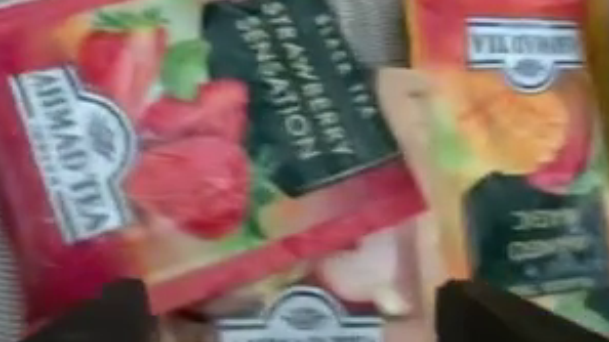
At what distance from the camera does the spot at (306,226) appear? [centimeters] 13.2 cm.
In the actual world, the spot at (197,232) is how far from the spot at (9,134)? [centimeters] 3.9 cm.
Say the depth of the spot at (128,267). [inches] 4.6 in.
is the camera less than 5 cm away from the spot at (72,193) No.
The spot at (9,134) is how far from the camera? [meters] 0.114 m.
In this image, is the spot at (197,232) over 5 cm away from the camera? Yes.
